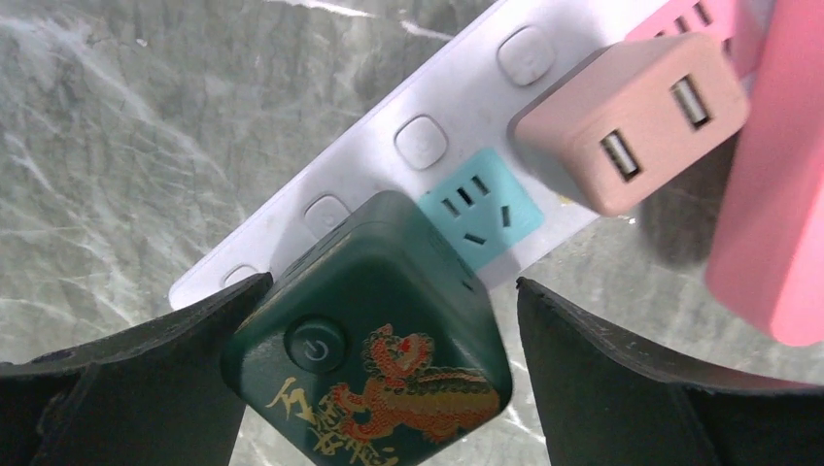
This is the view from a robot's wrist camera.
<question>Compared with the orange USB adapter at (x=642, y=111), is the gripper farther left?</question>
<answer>Yes</answer>
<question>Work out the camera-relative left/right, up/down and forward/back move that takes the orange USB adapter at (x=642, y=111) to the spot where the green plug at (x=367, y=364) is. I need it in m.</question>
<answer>0.060 m left, 0.057 m down, 0.008 m forward</answer>
